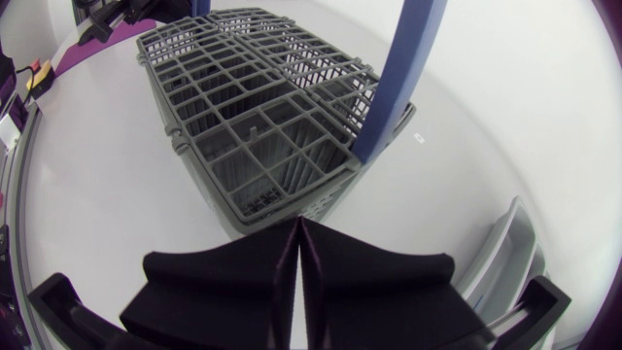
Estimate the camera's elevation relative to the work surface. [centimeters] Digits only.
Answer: 20
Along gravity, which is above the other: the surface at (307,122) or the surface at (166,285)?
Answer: surface at (166,285)
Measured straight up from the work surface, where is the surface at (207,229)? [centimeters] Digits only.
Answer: 0
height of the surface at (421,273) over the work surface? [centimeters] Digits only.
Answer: 16
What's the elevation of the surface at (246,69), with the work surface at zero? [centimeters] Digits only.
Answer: 12
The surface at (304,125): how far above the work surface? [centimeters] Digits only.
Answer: 12
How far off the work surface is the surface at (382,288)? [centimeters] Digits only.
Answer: 16
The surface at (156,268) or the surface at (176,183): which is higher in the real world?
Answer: surface at (156,268)
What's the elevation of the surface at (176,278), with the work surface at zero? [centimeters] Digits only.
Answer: 15
